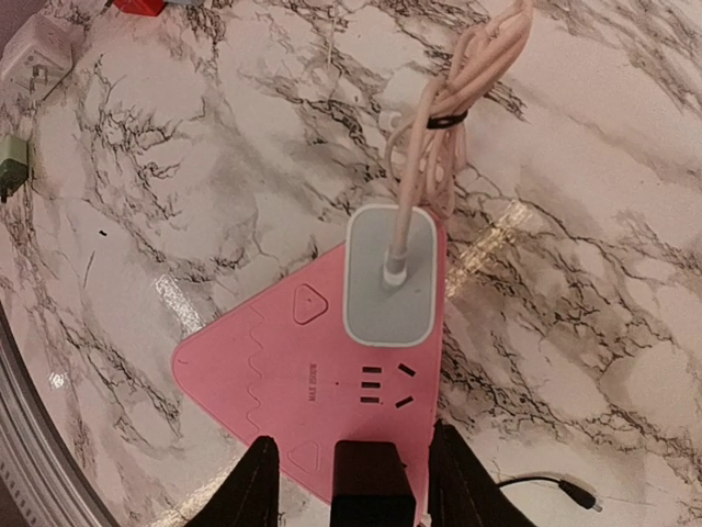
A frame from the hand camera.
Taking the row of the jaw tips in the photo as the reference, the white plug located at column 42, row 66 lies above it.
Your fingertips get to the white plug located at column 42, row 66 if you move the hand 27 centimeters to the left, 14 centimeters up and 23 centimeters forward.
